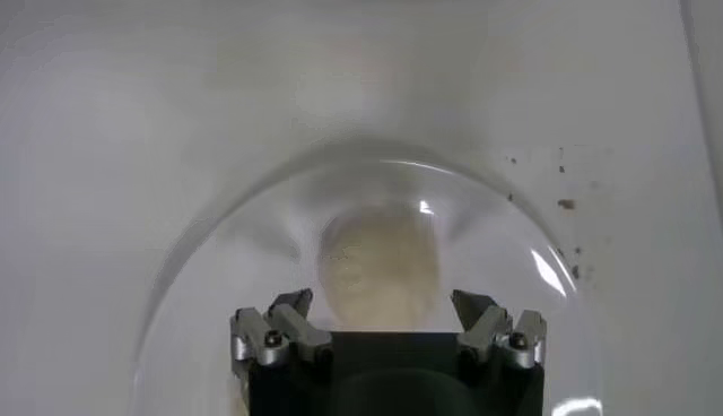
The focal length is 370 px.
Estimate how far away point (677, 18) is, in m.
0.332
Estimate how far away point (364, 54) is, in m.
0.284
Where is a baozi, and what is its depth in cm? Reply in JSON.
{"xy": [379, 271], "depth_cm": 26.8}
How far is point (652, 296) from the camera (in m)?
0.301
